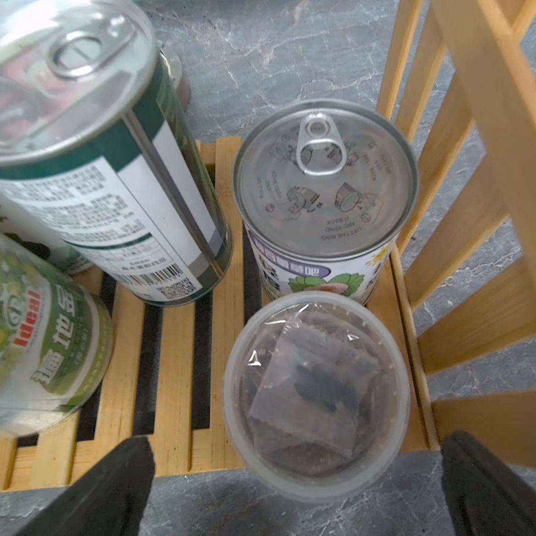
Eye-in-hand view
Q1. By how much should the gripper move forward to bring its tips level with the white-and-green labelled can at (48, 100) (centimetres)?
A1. 6 cm.

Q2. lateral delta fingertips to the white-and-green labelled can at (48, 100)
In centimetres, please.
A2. Left: 8 cm.

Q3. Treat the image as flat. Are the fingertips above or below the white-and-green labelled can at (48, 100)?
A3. Below.

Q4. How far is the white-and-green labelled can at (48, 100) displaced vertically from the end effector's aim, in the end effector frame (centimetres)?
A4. Up: 9 cm.

